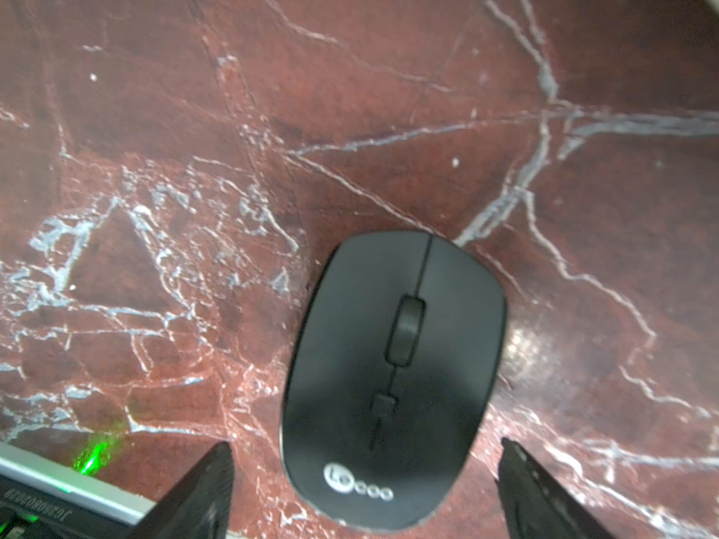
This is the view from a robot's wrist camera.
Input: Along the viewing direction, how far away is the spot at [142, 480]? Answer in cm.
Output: Approx. 16.0 cm
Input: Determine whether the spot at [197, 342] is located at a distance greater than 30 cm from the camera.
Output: No
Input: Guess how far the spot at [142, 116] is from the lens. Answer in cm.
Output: Approx. 10.4 cm
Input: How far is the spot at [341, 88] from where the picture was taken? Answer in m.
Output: Approx. 0.092 m
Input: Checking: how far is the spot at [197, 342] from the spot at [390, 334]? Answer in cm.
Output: Approx. 8.3 cm
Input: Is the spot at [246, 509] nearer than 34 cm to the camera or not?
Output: Yes
